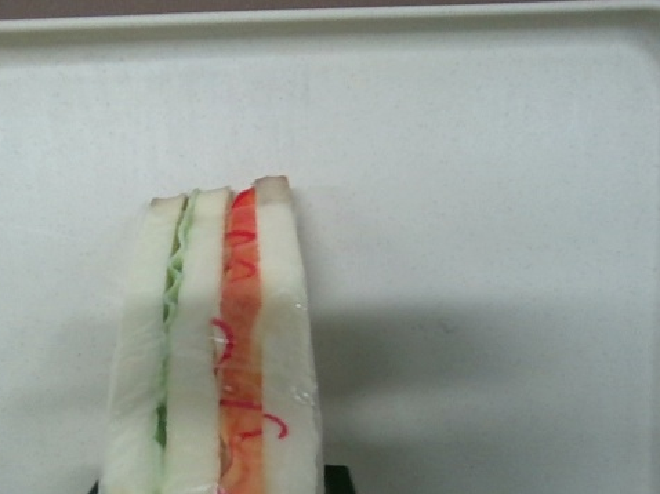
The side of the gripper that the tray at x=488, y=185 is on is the right.
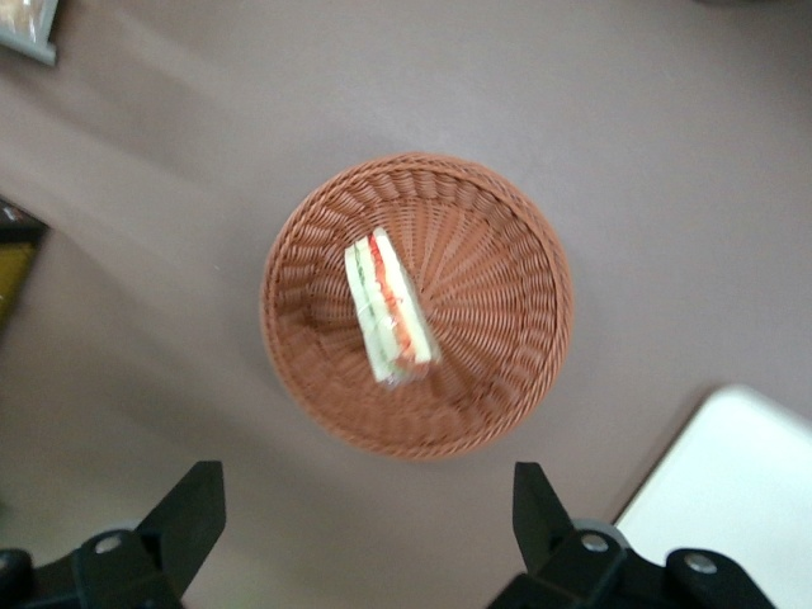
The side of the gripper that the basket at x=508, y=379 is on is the right.
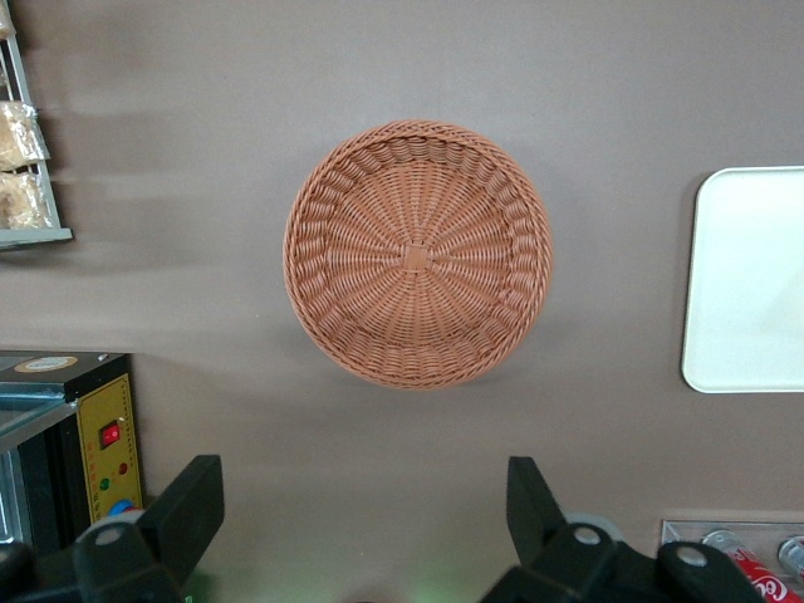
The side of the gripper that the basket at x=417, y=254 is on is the right.
